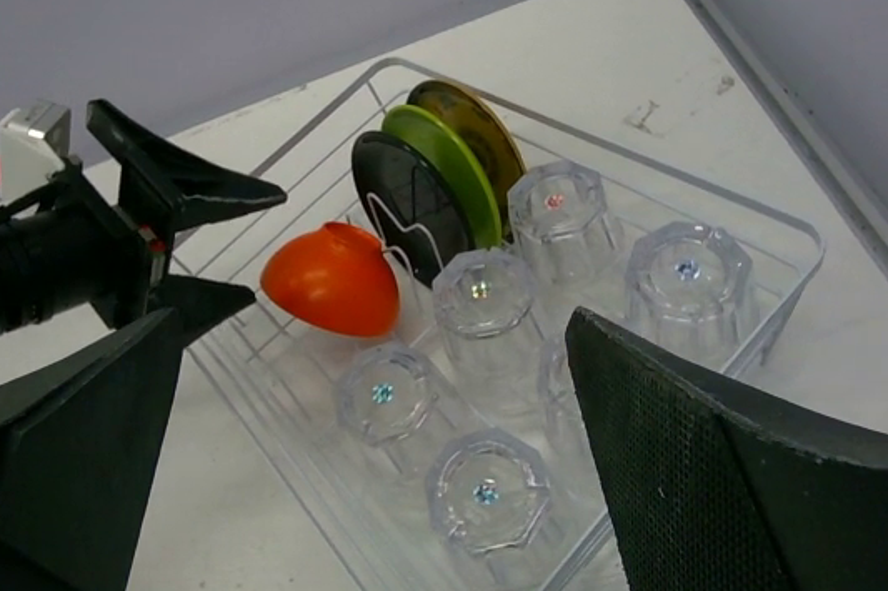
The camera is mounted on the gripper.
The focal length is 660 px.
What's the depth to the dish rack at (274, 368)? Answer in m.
That's 0.579m.
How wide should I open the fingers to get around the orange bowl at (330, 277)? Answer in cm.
My estimate is 9.8cm.
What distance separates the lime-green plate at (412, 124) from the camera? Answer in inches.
The camera is 19.9in from the lime-green plate at (412, 124).
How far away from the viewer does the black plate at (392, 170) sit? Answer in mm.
509mm from the camera.
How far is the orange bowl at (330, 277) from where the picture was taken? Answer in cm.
46.7cm from the camera.
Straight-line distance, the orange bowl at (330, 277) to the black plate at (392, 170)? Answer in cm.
About 10.0cm.
